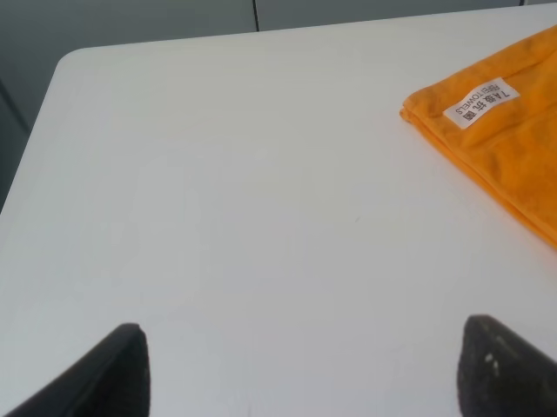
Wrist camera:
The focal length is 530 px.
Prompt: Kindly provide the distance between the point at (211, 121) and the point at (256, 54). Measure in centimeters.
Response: 12.2 cm.

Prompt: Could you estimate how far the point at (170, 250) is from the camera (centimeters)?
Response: 45.8 cm.

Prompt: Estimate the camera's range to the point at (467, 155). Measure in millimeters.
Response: 481 mm.

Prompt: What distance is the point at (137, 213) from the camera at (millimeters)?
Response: 489 mm.

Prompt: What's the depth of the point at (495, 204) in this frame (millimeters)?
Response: 458 mm.

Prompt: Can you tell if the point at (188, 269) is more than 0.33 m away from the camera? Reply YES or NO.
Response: YES.

